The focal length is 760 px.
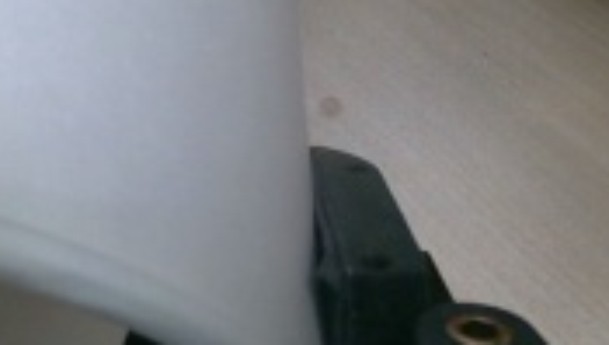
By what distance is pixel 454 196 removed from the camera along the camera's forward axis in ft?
0.63

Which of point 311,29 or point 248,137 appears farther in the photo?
point 311,29

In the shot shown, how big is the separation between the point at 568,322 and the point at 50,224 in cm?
14.1

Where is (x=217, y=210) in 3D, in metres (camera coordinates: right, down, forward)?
(-0.008, 0.004, 0.072)

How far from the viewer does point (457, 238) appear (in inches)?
7.34

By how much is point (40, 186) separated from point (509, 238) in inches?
5.60

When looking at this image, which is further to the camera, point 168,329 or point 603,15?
point 603,15

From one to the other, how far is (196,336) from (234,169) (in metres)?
0.02

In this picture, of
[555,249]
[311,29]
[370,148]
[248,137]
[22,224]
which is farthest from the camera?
[311,29]

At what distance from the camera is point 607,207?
182 millimetres

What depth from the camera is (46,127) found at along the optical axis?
0.06 metres

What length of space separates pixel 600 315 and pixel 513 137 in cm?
4.8

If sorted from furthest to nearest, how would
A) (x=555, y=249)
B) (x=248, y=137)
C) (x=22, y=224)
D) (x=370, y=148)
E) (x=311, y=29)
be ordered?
1. (x=311, y=29)
2. (x=370, y=148)
3. (x=555, y=249)
4. (x=248, y=137)
5. (x=22, y=224)

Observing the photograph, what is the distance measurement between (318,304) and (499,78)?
5.32 inches

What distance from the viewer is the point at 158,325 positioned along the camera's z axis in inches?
2.39

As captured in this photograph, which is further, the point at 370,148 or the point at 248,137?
the point at 370,148

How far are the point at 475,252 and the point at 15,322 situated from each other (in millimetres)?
105

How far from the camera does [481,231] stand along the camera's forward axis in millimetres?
186

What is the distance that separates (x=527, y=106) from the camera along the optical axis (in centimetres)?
19.8

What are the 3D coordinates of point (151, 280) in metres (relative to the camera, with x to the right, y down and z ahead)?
(-0.013, 0.009, 0.061)

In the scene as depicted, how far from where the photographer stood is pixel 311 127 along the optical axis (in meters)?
0.21

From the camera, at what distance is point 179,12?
85 mm

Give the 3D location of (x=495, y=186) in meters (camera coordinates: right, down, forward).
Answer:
(0.046, 0.003, 0.190)
